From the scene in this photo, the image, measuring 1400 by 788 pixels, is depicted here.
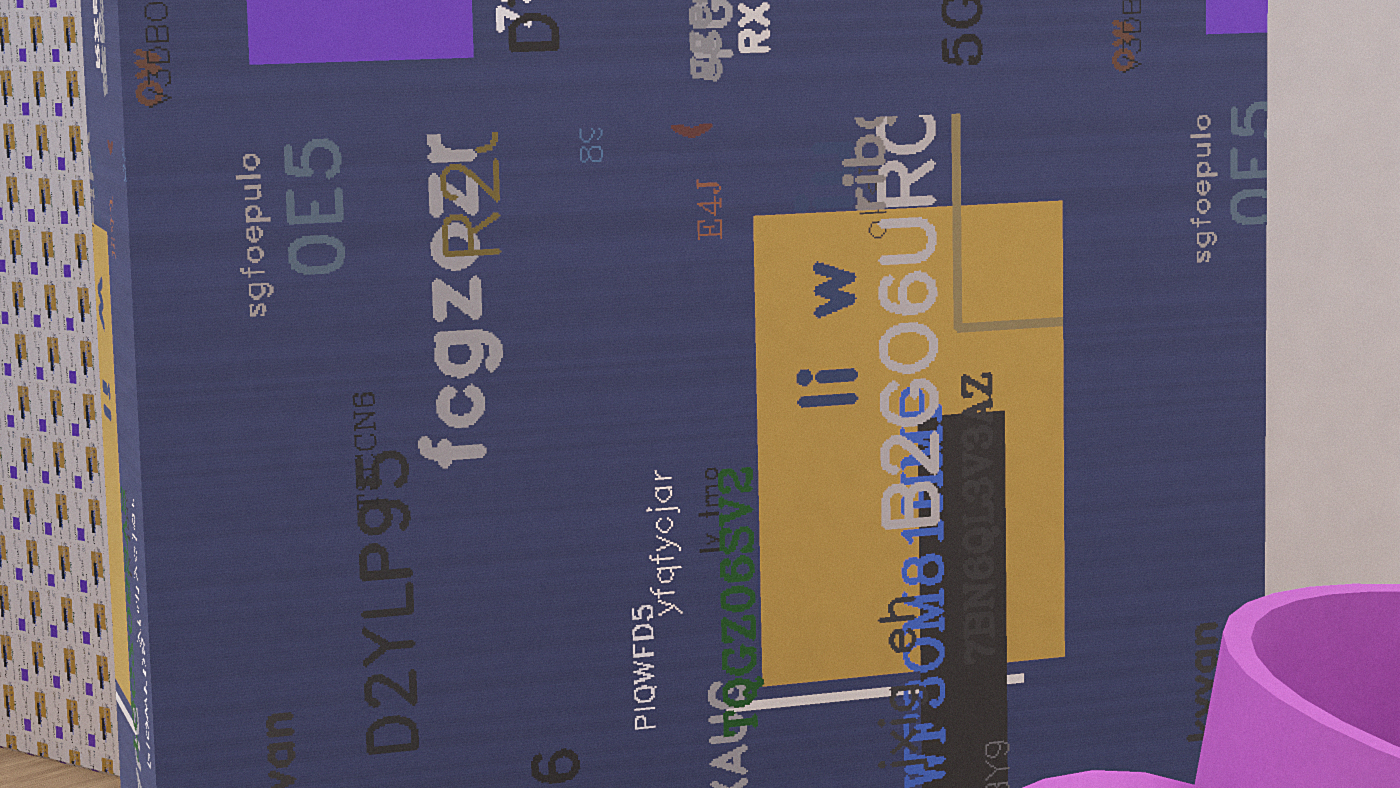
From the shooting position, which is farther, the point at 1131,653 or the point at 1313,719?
the point at 1131,653

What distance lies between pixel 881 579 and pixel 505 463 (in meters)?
0.077

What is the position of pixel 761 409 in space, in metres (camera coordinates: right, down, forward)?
(0.011, 0.003, 0.552)

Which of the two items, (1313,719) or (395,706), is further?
(395,706)

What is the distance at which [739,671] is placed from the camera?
21.94 inches

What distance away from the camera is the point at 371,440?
20.87 inches

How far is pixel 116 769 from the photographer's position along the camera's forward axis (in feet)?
11.340

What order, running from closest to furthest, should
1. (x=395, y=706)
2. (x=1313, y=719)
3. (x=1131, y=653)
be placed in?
(x=1313, y=719), (x=395, y=706), (x=1131, y=653)

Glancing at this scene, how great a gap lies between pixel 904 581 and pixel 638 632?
0.173 ft

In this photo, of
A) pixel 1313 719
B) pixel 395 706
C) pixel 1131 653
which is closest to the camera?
pixel 1313 719

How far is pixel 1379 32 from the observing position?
11.823 ft

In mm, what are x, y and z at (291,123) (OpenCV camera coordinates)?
(-71, -47, 519)

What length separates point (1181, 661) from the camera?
586mm

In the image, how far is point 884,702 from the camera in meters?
0.567

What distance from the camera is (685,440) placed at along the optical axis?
54.8 centimetres

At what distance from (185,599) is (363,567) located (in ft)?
0.104

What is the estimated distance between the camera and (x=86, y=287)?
3.383 metres

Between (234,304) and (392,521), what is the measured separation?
1.89 inches

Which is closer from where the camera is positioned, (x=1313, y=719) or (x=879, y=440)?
(x=1313, y=719)

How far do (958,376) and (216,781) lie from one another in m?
0.155

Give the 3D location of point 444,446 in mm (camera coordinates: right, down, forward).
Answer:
(-45, 9, 534)

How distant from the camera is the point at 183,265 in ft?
1.693

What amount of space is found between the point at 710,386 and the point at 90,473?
2.957 meters
